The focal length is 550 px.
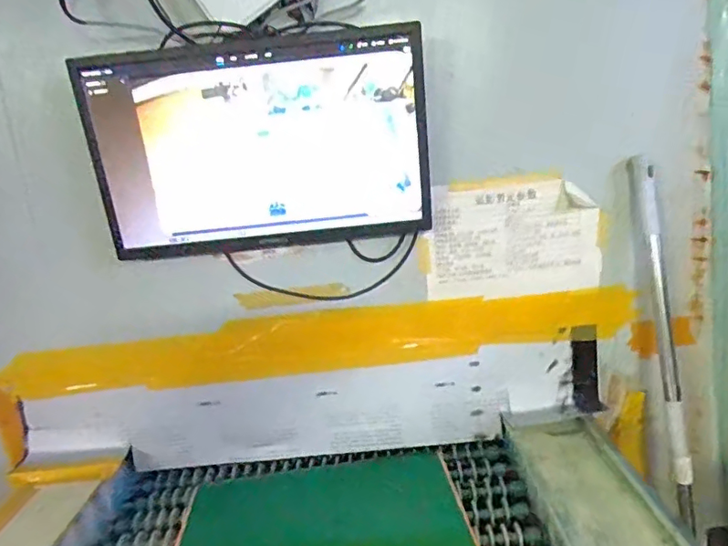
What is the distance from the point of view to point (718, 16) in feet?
2.626

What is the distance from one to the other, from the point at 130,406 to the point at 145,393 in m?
0.035

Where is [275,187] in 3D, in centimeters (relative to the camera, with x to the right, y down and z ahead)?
(-13.4, -12.9, 83.1)

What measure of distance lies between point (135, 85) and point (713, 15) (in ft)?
2.748

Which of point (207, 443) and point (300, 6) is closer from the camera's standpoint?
point (300, 6)

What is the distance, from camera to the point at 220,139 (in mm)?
792

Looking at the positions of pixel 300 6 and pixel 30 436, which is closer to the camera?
pixel 300 6

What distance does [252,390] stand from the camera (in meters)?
0.986

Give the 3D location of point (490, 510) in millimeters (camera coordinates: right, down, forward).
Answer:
(192, 361, 832)

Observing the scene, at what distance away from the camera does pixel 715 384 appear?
0.961 meters

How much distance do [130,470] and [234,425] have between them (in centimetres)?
19.2

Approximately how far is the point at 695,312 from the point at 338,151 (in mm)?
655

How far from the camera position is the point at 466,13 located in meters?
0.797

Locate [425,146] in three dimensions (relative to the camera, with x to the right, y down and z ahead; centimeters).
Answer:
(9.2, -18.9, 81.9)

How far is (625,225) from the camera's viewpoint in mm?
883

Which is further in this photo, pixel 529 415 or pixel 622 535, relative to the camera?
pixel 529 415

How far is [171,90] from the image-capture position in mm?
768

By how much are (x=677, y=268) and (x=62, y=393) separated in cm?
105.7

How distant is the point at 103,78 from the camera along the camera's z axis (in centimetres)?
74.7

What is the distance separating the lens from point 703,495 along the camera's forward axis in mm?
1016

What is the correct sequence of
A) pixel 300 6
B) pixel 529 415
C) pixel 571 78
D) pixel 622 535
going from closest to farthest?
pixel 622 535
pixel 300 6
pixel 571 78
pixel 529 415

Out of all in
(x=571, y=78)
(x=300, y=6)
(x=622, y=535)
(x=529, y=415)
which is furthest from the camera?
(x=529, y=415)

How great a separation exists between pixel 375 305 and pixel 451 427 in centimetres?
26.1
